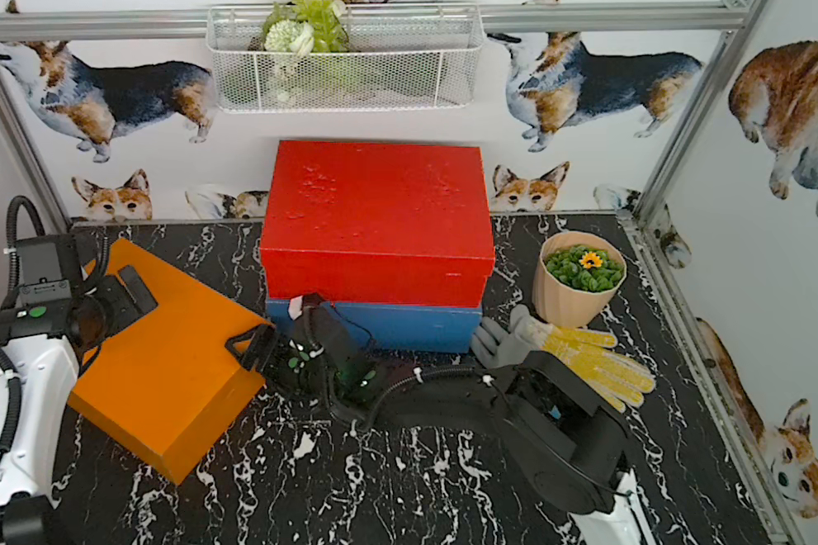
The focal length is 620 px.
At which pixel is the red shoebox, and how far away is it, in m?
(415, 219), 0.932 m
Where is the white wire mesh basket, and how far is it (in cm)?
(403, 54), 85.7 cm
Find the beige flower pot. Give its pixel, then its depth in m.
(579, 275), 0.993 m
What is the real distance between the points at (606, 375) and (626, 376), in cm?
3.2
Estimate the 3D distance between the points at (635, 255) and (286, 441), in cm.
75.1
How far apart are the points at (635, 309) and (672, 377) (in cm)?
14.0
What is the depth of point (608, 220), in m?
1.249
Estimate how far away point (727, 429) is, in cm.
96.9
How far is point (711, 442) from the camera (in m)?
0.938
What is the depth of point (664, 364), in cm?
102.6
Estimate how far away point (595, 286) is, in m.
0.984
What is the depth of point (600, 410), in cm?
57.3
